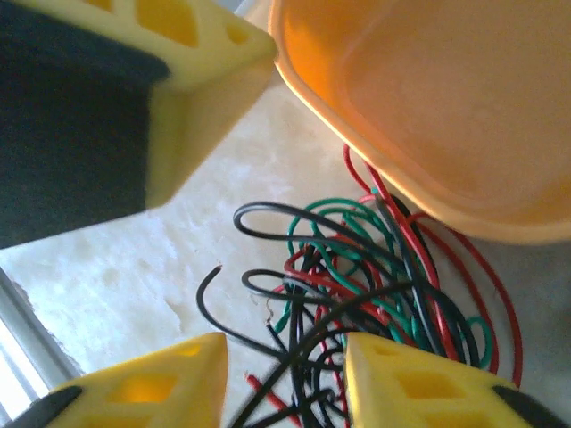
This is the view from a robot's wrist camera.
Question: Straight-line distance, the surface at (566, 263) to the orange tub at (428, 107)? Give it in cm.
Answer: 10.2 cm.

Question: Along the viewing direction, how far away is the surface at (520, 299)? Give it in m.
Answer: 0.168 m.

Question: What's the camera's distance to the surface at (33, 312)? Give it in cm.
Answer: 26.0 cm.

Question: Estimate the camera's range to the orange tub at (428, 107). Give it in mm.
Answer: 189 mm.

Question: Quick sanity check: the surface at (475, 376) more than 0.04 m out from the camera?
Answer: Yes.

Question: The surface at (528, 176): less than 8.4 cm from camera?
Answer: No.

